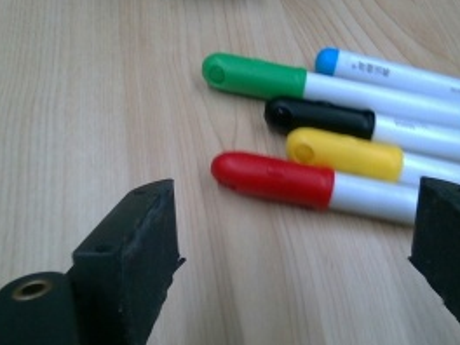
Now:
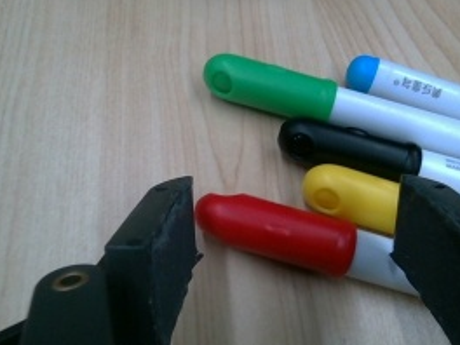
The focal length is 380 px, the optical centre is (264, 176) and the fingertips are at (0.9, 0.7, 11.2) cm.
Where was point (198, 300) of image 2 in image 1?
[213, 245]
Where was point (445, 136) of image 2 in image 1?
[394, 103]
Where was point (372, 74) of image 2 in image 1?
[334, 61]
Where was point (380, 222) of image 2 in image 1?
[348, 166]
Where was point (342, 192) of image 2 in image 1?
[315, 147]
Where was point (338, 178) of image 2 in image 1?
[312, 137]
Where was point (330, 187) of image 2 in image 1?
[306, 144]
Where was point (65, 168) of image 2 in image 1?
[99, 147]
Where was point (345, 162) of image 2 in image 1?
[316, 125]
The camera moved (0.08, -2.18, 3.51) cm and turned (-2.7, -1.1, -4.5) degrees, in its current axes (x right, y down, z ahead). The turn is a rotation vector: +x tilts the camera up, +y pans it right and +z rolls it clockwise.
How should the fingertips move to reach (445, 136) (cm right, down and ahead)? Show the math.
In image 1: (394, 103)
Lens distortion: small
Without the rotation = (394, 103) rotated by (2.7, 1.1, 4.5) degrees = (410, 95)
Disparity in y = 95 - 136 = -41 px
Pixels from centre = 95 - 176 = -81 px
Depth = (focal length × move down - pixels from centre × move ahead) / disparity = (380 × (-2.18) - (-81) × 3.51) / (-41) = (-828.4 - (-284.31)) / (-41) = -544.09 / (-41) = 13.3 cm
Right of the camera = (x - centre x) × depth / focal length = (445 - 264) × 13.3 / 380 = 6.3 cm
Down from the camera = (y - centre y) × depth / focal length = (136 - 176) × 13.3 / 380 = -1.4 cm
Offset = (right, down, depth) - fingertips = (6.3, -1.4, 13.3) - (0.9, 0.7, 11.2) = (5.4, -2.1, 2.1) cm
Between the fingers? no
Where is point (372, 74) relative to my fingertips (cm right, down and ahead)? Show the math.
In image 1: (334, 61)
Lens distortion: small
Without the rotation = (334, 61) rotated by (2.7, 1.1, 4.5) degrees = (352, 47)
Disparity in y = 47 - 74 = -27 px
Pixels from centre = 47 - 176 = -129 px
Depth = (focal length × move down - pixels from centre × move ahead) / disparity = (380 × (-2.18) - (-129) × 3.51) / (-27) = (-828.4 - (-452.79)) / (-27) = -375.61 / (-27) = 13.9 cm
Right of the camera = (x - centre x) × depth / focal length = (372 - 264) × 13.9 / 380 = 4.0 cm
Down from the camera = (y - centre y) × depth / focal length = (74 - 176) × 13.9 / 380 = -3.7 cm
Offset = (right, down, depth) - fingertips = (4.0, -3.7, 13.9) - (0.9, 0.7, 11.2) = (3.1, -4.4, 2.7) cm
Between the fingers? no
